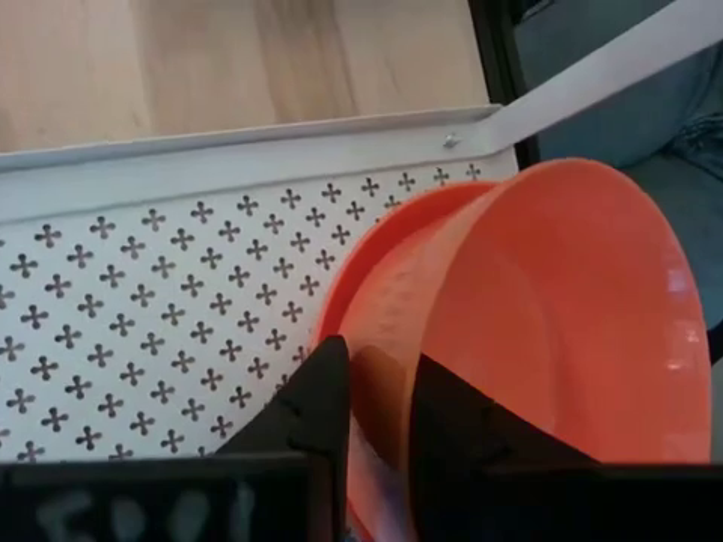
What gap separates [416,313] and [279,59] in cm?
13.2

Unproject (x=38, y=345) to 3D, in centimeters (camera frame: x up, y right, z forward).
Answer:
(-2.3, -9.8, 14.1)

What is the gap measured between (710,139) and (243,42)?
472 millimetres

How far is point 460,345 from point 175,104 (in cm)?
12.3

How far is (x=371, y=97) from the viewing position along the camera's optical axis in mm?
194

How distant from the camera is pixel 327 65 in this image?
18.8cm

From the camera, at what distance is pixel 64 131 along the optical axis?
0.150 m

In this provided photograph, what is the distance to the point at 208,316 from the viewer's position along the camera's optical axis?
0.161 metres

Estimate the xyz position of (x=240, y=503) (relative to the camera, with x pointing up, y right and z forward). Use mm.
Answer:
(-17, -9, 35)

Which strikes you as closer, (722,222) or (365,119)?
(365,119)

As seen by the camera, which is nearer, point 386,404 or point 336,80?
point 386,404

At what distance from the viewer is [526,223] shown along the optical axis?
0.437 ft

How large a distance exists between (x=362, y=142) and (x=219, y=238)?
2.62 inches

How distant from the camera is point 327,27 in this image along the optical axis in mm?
189

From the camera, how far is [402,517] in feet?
0.285

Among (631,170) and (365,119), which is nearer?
(365,119)

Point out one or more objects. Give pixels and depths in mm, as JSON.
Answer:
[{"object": "orange mini bowl", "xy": [552, 347], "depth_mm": 151}, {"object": "white perforated rack", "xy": [71, 303], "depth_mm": 145}]

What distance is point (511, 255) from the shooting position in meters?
0.139
